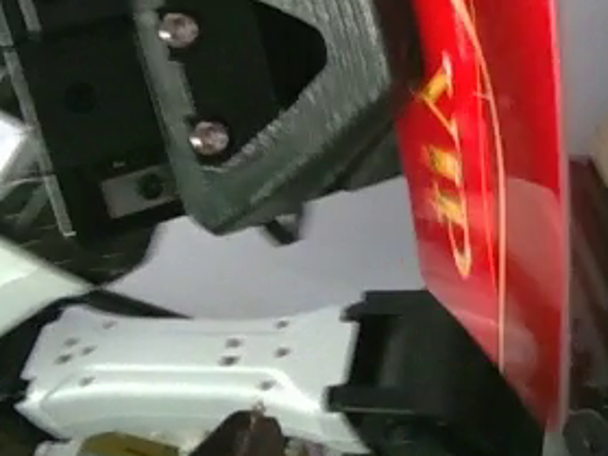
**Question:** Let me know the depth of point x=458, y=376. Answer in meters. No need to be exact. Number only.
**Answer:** 0.41

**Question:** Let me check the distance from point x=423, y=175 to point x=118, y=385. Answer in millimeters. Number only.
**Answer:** 384

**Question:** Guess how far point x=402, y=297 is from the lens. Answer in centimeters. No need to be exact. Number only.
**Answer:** 44

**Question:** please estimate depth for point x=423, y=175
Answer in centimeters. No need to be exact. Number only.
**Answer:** 12

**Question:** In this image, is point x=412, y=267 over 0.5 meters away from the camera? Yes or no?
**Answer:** Yes.

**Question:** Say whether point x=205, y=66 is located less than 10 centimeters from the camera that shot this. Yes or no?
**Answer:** No.

